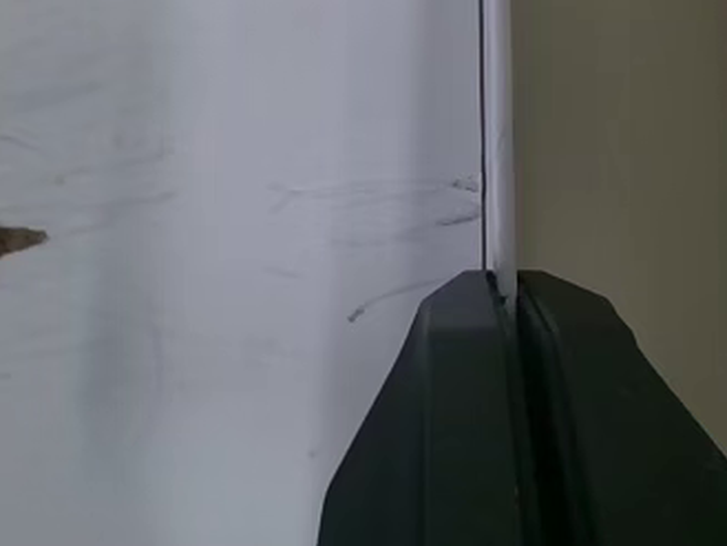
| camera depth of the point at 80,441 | 11 cm |
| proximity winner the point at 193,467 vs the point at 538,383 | the point at 538,383 |
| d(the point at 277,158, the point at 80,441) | 4 cm |
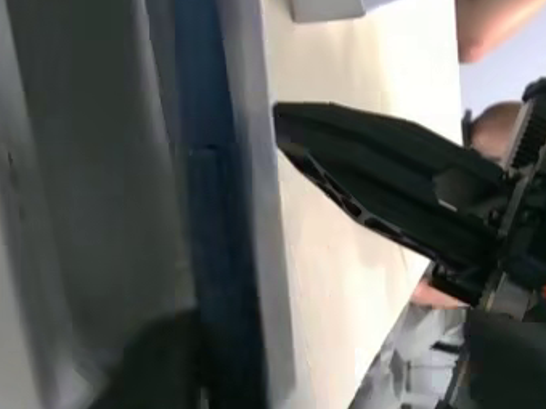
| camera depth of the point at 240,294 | 9 cm |
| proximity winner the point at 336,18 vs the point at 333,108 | the point at 333,108 |
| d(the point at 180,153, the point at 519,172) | 13 cm |
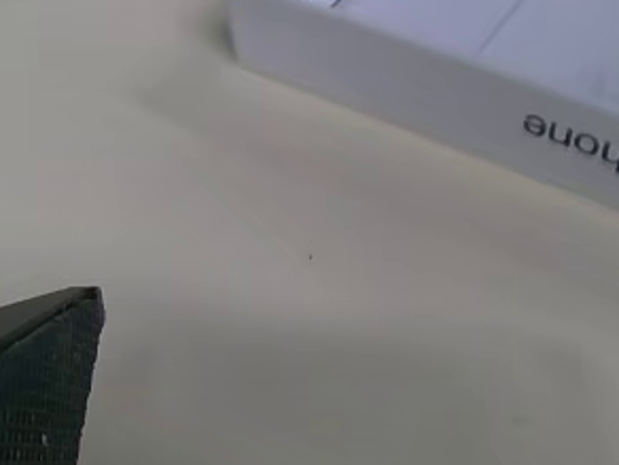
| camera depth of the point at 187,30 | 21 cm |
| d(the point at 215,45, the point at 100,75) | 3 cm |
